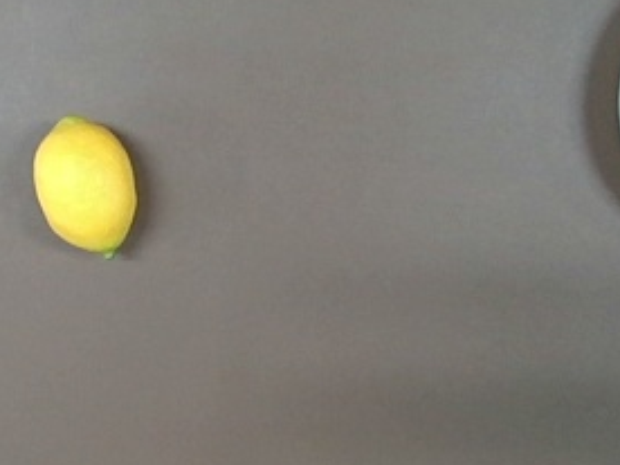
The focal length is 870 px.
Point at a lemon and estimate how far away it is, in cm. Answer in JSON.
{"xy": [84, 185], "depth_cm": 54.4}
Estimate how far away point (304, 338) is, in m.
0.603
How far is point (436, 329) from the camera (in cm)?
59.9
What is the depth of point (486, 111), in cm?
57.9
